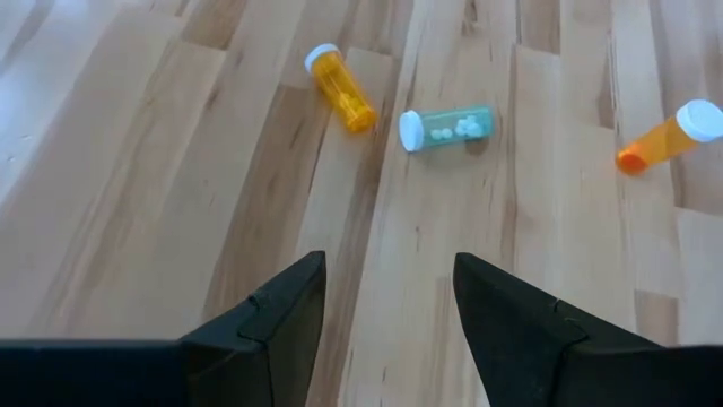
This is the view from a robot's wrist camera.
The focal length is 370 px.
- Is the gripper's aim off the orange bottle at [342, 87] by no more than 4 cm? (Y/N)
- N
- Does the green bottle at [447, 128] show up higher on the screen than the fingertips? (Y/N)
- Y.
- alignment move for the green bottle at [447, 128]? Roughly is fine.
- Shift it 5 cm right and 2 cm up.
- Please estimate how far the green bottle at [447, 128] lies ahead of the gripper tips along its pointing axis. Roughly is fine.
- About 17 cm, forward only.
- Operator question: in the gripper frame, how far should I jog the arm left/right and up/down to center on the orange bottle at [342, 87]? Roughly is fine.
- Move the gripper 3 cm left and 5 cm up.
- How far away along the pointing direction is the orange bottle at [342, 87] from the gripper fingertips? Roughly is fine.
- 18 cm or so.
